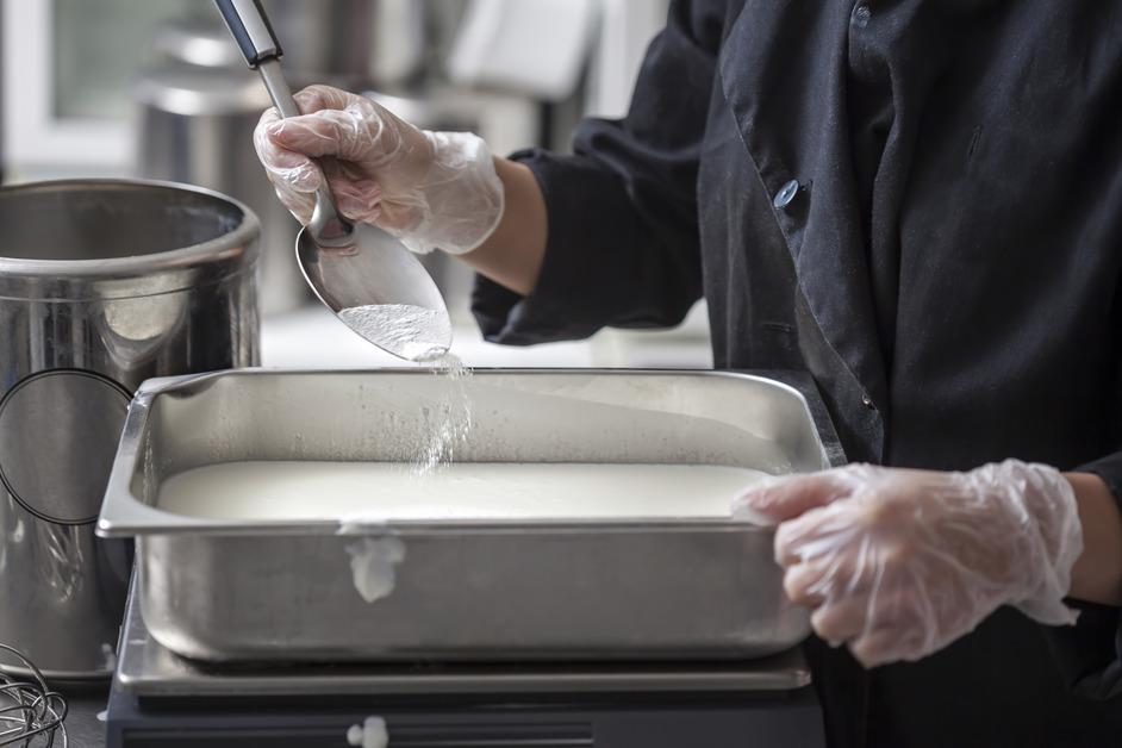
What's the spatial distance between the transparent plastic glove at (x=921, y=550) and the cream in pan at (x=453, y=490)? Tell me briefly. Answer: ~28.4 cm
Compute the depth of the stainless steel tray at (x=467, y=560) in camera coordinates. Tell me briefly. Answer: Depth: 88.1 cm.
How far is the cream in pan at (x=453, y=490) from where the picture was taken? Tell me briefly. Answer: That's 107.2 cm.
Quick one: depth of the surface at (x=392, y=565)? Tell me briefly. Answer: Looks like 87.7 cm.
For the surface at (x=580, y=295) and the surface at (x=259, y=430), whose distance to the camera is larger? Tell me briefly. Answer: The surface at (x=580, y=295).
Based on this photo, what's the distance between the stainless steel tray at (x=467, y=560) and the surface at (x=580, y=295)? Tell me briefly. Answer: Best guess: 44.8 cm.
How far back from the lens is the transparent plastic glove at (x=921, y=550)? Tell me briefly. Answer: Close to 88.3 cm.
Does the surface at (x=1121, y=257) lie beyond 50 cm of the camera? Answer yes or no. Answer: yes
